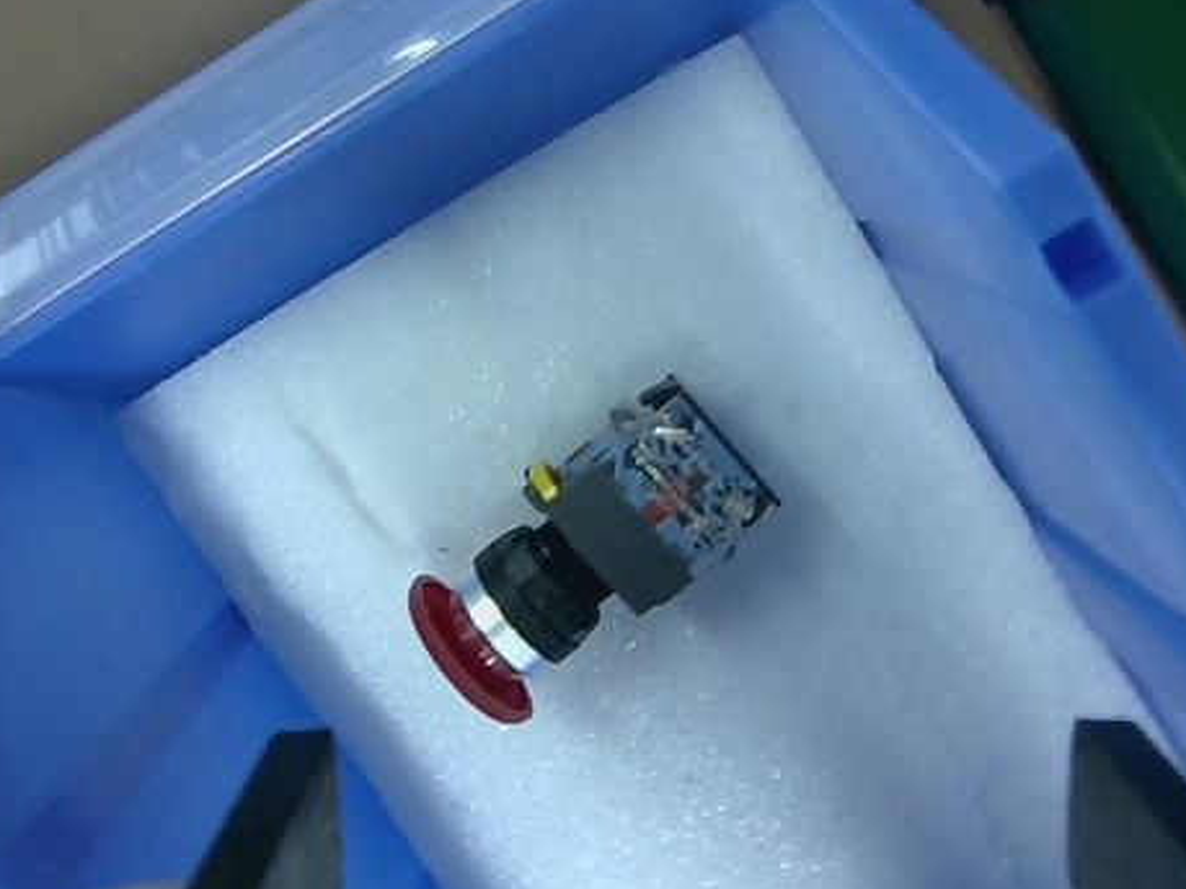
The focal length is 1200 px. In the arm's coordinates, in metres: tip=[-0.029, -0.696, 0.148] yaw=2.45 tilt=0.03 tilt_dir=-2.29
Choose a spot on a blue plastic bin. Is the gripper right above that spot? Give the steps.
Blue plastic bin: pixel (86, 701)
Spot straight below the gripper: (664, 564)
Offset right in the picture ~ -0.108 m
Offset up in the picture ~ -0.014 m
Picture right, in the arm's axes = (cos(yaw), sin(yaw)) = (cos(2.45), sin(2.45)) = (-0.770, 0.638)
Picture up, in the arm's axes = (-sin(yaw), cos(yaw)) = (-0.638, -0.770)
Move = offset right * picture right + offset up * picture up = -0.108 * (-0.770, 0.638) + (-0.014) * (-0.638, -0.770) = (0.092, -0.058) m
Target = tip + move = (-0.029, -0.696) + (0.092, -0.058) = (0.063, -0.754) m
Length of the move = sqrt(0.092**2 + (-0.058)**2) = 0.109 m
Lined up (within 0.02 m)? 0.109 >= 0.02, so no
